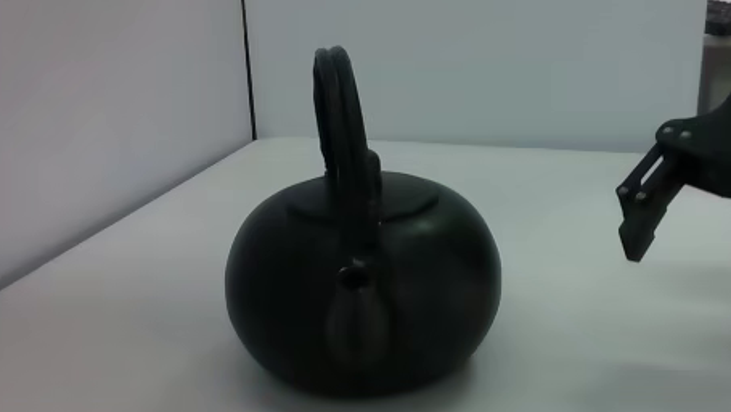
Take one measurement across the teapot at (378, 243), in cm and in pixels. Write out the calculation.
True size ≈ 11.8 cm
Opposite edges: (271, 197), (499, 296)
Size in the image = √((499 - 271)² + (296 - 197)²) = 249 px
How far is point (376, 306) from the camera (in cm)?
40.0
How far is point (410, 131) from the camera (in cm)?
90.2
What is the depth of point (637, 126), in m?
0.848
